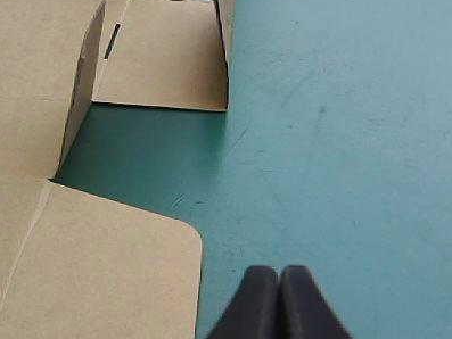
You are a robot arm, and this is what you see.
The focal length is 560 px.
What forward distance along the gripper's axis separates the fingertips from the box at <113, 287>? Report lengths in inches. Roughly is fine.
about 6 inches
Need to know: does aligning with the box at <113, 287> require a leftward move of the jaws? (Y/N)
Y
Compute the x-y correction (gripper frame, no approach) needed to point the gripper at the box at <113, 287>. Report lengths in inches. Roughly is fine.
left 3 inches / down 4 inches
